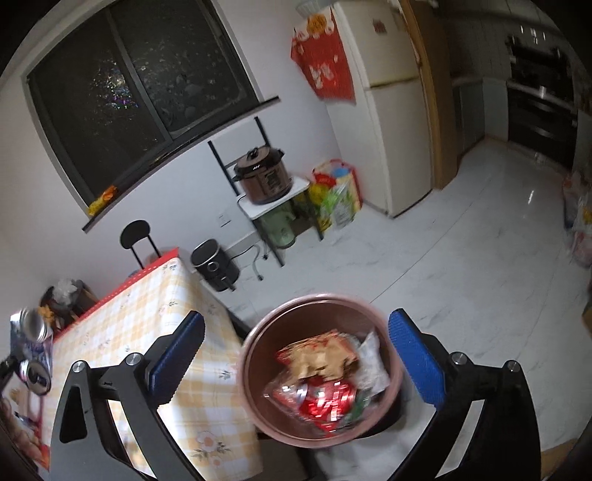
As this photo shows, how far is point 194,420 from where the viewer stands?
0.24 metres

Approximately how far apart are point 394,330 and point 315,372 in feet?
0.80

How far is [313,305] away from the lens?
15.28 inches

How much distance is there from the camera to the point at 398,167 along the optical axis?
3.922 ft

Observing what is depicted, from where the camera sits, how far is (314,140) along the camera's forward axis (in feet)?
5.08

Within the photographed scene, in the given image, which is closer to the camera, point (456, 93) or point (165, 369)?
point (165, 369)

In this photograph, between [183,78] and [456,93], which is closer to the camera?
[183,78]

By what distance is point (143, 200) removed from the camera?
120.2 cm

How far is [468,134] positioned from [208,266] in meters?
2.58

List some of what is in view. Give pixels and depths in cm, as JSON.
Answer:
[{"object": "fridge", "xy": [392, 111], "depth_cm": 98.0}, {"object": "brown rice cooker", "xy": [265, 180], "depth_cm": 112.8}, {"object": "pink trash bin", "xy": [255, 374], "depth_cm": 34.5}, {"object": "air fryer", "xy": [215, 265], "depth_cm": 137.9}]

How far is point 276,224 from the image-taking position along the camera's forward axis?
1.47 metres

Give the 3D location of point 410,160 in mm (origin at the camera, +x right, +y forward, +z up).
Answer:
(718, 1212, 534)

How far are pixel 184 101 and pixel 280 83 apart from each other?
0.64 m

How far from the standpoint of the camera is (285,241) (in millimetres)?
1562

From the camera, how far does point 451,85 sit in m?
1.00

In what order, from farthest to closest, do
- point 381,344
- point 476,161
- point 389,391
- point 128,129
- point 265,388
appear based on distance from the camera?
point 476,161
point 128,129
point 265,388
point 381,344
point 389,391

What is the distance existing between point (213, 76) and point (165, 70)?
1.128 feet

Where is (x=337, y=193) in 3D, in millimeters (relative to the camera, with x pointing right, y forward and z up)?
(270, 1398, 334)
